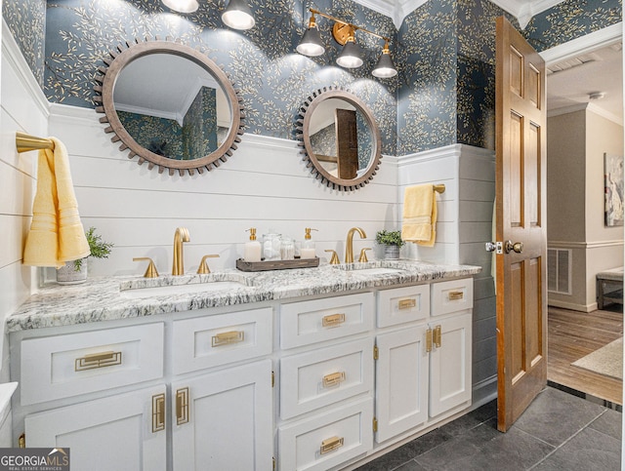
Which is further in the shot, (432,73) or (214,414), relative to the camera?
(432,73)

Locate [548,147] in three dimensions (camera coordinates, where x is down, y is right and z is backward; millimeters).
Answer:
(-1221, 3276, -4711)

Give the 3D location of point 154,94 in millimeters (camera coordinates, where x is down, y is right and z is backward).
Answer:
(-716, -797, -1715)

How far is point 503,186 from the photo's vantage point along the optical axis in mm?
1861

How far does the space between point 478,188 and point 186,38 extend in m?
2.01

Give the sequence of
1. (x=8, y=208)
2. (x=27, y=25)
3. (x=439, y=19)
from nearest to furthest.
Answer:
(x=8, y=208), (x=27, y=25), (x=439, y=19)

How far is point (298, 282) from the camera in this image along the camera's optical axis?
4.95 ft

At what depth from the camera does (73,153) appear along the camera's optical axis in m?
1.54

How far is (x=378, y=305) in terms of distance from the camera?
64.6 inches

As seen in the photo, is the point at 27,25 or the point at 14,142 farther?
the point at 27,25

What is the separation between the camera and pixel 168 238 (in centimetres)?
173

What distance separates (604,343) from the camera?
3180mm

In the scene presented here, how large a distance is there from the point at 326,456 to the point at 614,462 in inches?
55.7

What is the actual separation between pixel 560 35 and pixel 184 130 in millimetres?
2572

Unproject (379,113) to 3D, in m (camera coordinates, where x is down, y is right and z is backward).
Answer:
(-0.90, 0.50, -2.51)

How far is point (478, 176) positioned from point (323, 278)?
1421 millimetres

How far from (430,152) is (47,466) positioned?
2.39m

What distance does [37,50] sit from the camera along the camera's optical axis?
1.35 metres

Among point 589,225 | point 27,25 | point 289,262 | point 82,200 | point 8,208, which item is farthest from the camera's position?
point 589,225

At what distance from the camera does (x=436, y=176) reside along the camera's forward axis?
91.7 inches

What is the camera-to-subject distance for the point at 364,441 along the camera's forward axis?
5.26 feet

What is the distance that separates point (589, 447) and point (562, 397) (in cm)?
55

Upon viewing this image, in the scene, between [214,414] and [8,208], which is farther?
[214,414]
